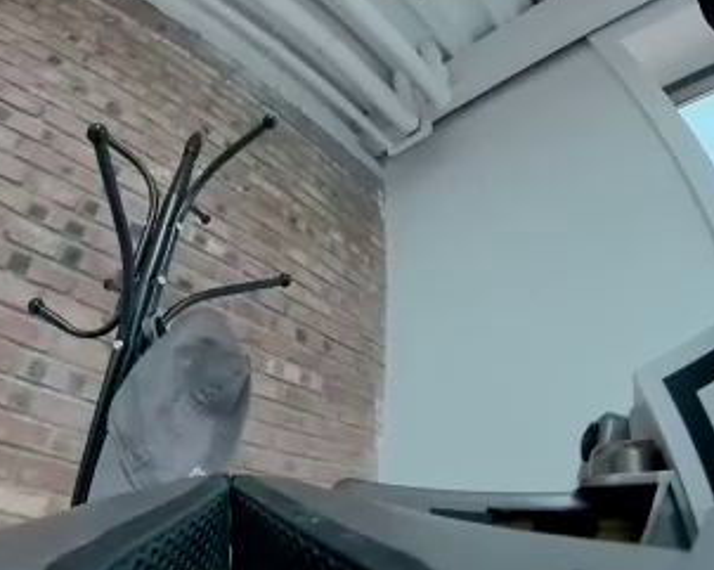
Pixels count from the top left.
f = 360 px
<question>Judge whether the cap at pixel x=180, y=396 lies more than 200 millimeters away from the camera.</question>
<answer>yes</answer>
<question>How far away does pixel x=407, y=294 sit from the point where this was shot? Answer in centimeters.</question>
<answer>142.8 centimeters</answer>
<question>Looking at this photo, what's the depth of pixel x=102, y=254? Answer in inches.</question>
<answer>23.4 inches</answer>
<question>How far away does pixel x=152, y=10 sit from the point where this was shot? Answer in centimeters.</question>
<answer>92.9 centimeters</answer>
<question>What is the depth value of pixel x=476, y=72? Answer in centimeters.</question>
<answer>150.7 centimeters</answer>
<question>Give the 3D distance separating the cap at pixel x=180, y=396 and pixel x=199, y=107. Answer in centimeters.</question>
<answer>100.7 centimeters</answer>
